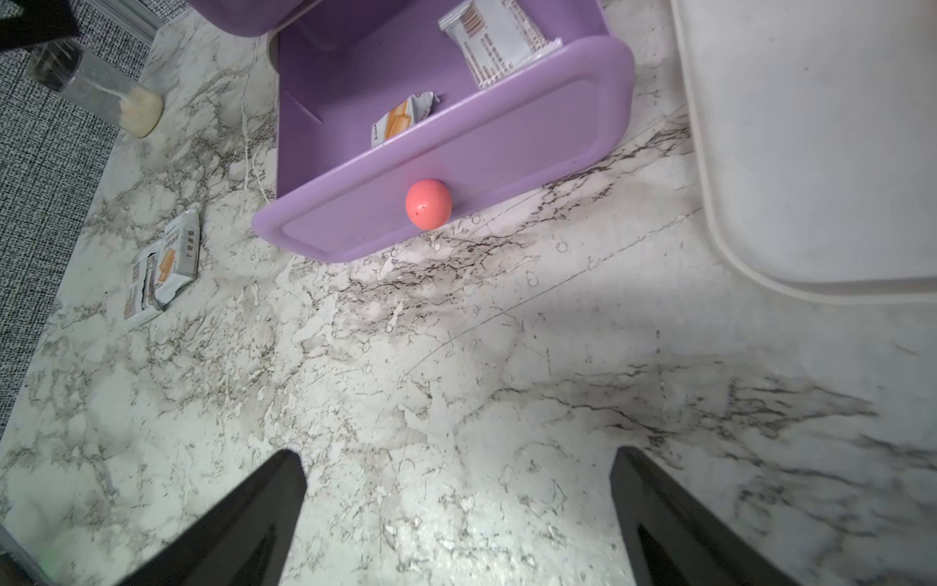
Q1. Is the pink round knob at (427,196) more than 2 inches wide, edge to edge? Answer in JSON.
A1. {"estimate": false}

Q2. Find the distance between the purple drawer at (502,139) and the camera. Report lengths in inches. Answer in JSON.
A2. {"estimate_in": 5.7}

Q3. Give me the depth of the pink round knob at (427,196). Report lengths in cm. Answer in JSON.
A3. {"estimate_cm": 16.1}

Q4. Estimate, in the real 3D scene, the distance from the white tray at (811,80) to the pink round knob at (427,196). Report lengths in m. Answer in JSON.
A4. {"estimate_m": 0.174}

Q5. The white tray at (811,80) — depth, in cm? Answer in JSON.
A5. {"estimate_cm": 14.1}

